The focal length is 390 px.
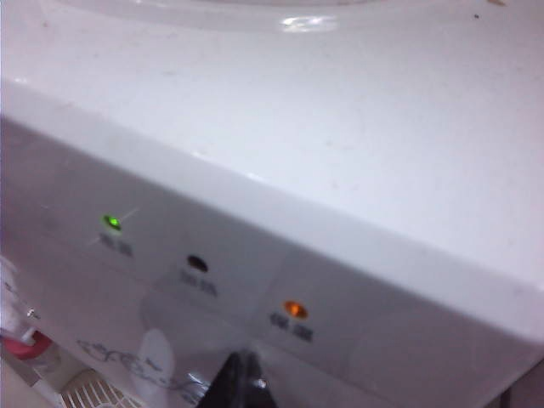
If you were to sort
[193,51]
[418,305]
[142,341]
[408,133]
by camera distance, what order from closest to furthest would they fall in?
[418,305] → [408,133] → [193,51] → [142,341]

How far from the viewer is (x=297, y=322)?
82 mm

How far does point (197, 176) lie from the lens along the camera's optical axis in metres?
0.074

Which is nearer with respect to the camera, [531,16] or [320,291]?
[320,291]

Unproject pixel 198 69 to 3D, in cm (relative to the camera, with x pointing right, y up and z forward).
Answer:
(-2.0, 3.4, 9.9)

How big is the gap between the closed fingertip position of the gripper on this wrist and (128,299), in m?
0.040

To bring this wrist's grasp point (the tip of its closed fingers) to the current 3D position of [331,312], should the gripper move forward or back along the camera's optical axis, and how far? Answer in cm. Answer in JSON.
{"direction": "back", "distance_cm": 2.1}

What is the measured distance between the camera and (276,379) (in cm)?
10.2

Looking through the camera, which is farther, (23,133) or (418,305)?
(23,133)

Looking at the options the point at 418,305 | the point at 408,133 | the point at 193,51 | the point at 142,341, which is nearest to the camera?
the point at 418,305

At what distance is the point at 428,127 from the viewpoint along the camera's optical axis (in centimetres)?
8.6

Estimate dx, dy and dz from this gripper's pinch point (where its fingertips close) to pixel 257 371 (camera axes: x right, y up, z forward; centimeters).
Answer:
(0.5, 0.1, -1.2)

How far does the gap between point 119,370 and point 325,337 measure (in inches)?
4.91

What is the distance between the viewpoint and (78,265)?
117 mm

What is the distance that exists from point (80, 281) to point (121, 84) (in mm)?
67

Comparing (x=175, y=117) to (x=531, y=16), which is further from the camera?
(x=531, y=16)

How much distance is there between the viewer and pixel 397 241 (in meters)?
0.064

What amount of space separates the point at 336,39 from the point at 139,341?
116mm

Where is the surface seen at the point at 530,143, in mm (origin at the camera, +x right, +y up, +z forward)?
(54, 13, 83)

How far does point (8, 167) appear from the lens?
0.102 m

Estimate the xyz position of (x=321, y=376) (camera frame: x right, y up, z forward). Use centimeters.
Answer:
(1.1, -4.0, 9.1)

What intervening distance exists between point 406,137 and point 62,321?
0.515ft

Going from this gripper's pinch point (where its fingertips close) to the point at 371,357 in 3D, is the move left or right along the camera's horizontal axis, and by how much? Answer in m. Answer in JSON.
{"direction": "right", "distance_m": 0.028}

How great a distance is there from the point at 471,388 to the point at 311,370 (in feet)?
0.115

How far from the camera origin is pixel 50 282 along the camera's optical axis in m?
0.139

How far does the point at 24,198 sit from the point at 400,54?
113mm

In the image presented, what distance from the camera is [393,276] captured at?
0.063 m
